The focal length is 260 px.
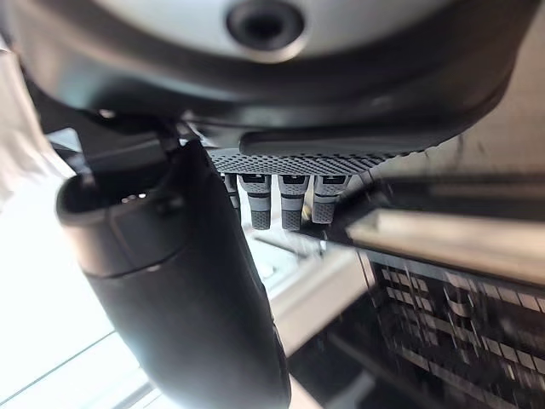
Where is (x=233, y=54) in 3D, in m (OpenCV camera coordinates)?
(-0.006, -0.026, 0.042)

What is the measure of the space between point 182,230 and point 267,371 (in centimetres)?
5.2

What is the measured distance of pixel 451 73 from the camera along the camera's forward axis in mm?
46

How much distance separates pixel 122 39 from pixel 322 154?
46 millimetres

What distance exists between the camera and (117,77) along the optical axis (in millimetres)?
44

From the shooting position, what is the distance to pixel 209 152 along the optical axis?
80 mm

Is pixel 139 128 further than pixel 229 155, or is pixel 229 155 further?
pixel 229 155

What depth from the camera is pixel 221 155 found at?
0.278 ft

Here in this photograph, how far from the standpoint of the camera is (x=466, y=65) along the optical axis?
4.5 cm

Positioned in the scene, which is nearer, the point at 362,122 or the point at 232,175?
the point at 362,122

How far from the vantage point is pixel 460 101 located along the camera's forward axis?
5.1 cm

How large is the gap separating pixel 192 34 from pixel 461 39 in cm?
4.3

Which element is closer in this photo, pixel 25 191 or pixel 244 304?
pixel 244 304

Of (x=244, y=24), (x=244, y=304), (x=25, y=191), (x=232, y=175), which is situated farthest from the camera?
(x=25, y=191)

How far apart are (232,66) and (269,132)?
1.6 cm

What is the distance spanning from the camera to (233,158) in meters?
0.09

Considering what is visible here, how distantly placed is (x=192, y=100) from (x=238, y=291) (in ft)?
0.15

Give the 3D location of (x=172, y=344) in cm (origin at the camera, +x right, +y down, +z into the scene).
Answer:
(-2.4, 3.1, 6.2)

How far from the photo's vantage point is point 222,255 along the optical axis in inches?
2.46

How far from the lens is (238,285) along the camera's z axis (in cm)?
6.7

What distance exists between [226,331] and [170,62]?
5.9 cm

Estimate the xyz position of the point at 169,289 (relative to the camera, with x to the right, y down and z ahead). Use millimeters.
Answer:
(-22, 16, 56)

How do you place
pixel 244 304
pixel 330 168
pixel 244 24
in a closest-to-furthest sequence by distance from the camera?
1. pixel 244 24
2. pixel 244 304
3. pixel 330 168
